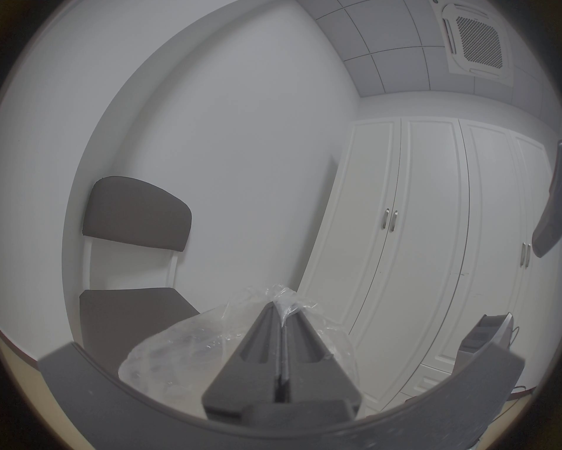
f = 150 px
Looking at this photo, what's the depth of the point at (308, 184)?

roughly 1.118 meters

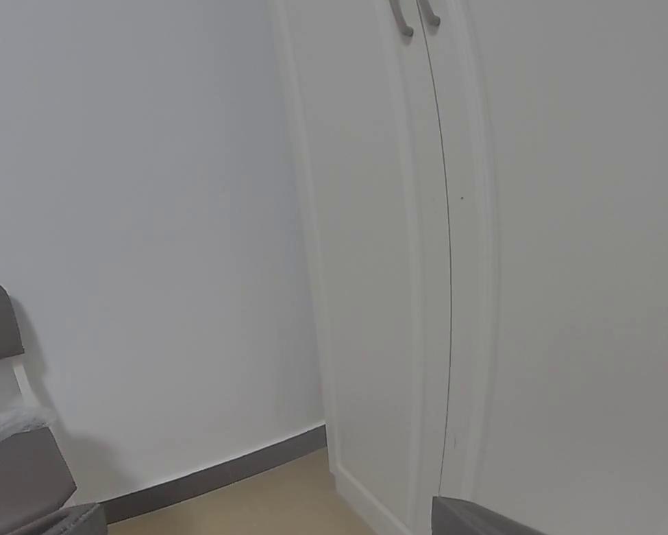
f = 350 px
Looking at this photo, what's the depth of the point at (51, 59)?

roughly 0.634 meters

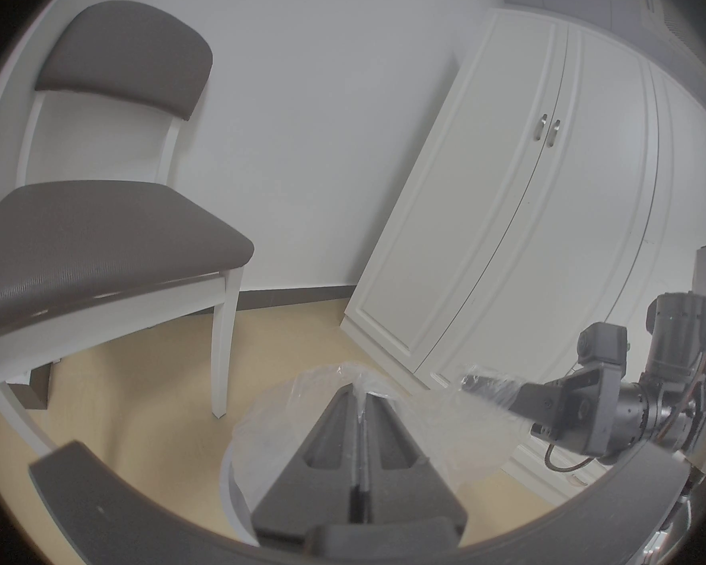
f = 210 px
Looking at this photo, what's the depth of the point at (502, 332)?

roughly 0.534 meters

